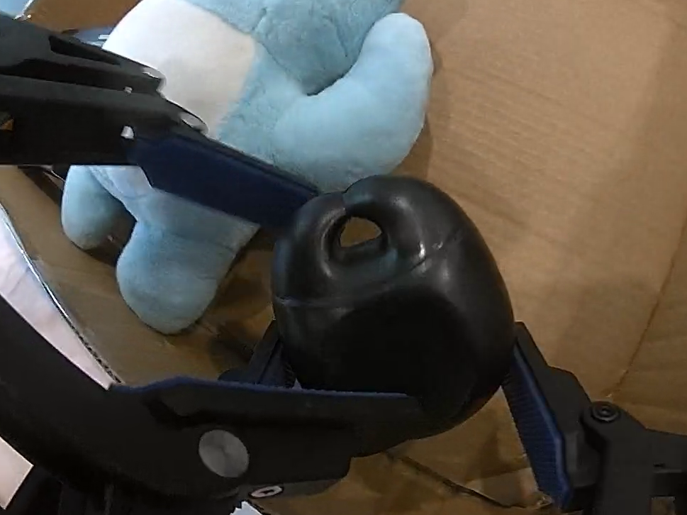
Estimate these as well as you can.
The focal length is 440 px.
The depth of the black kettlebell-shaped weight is 0.090 metres.
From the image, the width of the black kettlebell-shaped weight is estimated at 0.053 metres.
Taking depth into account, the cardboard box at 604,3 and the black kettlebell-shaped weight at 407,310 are 0.228 metres apart.
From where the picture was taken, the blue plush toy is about 0.150 metres away.
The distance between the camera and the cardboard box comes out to 0.218 metres.
